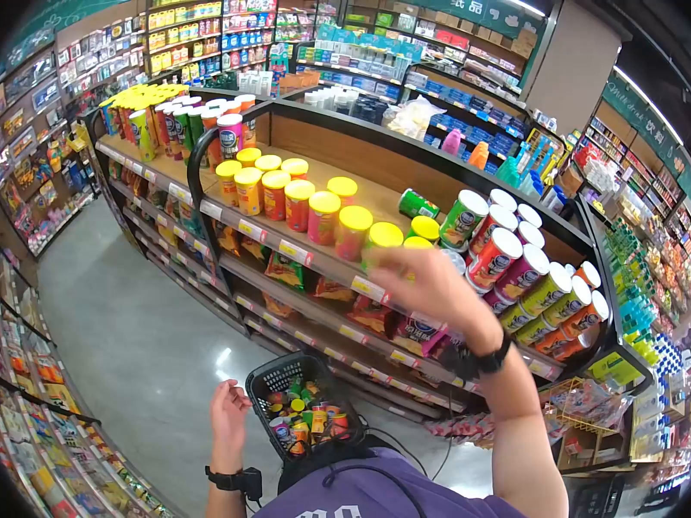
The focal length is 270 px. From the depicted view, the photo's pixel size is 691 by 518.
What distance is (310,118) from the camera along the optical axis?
0.837 meters

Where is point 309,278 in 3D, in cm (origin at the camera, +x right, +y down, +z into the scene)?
(-11.8, 6.3, 86.0)

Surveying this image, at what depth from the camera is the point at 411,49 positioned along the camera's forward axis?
2.465 metres

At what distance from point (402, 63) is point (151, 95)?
235.1 cm

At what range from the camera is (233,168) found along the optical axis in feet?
2.073

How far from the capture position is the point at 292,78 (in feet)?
3.117

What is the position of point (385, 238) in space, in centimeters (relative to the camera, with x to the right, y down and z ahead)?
(8.1, -4.2, 53.7)

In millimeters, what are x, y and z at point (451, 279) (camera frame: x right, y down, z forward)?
(122, 24, 289)

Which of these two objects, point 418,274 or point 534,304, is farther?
point 534,304

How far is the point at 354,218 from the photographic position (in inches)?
22.18

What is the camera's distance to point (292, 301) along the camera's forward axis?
2.951ft

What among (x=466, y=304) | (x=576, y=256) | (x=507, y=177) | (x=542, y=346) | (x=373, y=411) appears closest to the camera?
(x=466, y=304)

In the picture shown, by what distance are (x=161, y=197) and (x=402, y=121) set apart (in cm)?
108.9

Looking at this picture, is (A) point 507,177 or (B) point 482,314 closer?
(B) point 482,314

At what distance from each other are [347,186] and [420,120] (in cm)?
44.0

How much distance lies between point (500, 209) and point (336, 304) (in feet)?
1.830

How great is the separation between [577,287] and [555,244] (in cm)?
34.1

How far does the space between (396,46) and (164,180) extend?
3160 millimetres

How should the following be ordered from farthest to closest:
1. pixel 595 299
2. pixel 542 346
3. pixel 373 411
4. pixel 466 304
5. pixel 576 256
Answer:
pixel 373 411, pixel 576 256, pixel 542 346, pixel 595 299, pixel 466 304

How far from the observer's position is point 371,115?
0.899 m

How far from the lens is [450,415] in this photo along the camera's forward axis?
1.074 m

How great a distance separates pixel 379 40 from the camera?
2.471m

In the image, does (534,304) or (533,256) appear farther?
(534,304)
